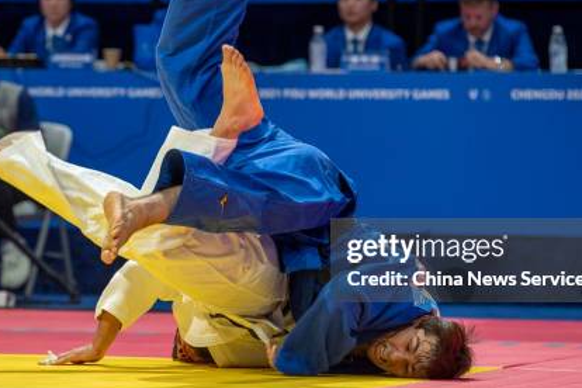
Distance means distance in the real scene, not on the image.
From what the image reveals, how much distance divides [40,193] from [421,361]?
1421 mm

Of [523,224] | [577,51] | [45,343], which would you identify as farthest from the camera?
[577,51]

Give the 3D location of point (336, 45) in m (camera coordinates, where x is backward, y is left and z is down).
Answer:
(-16.97, -0.28, -0.91)

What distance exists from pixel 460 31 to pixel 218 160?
8.55 m

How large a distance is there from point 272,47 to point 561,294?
30.2ft

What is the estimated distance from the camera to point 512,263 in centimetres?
1202

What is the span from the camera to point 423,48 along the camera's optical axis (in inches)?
659

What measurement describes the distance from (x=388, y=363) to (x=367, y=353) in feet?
0.42

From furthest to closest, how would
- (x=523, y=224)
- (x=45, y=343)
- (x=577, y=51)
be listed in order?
(x=577, y=51) > (x=523, y=224) > (x=45, y=343)

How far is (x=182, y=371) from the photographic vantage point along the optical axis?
872 centimetres

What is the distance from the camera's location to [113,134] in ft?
51.4

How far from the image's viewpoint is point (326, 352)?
328 inches

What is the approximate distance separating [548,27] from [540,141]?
5886mm

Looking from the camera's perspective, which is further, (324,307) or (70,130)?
(70,130)

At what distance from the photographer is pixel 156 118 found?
1554cm

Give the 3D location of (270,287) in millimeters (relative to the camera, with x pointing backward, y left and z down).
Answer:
(-8671, 64, 293)

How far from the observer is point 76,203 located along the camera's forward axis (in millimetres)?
8738

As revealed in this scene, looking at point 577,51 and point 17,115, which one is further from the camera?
point 577,51

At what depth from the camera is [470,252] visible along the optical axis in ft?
38.5

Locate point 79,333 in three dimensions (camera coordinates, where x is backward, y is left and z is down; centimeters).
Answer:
(-1187, 91, 60)

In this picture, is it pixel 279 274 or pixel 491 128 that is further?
pixel 491 128

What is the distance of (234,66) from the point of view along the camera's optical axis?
8324 mm

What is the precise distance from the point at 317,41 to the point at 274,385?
8.71m
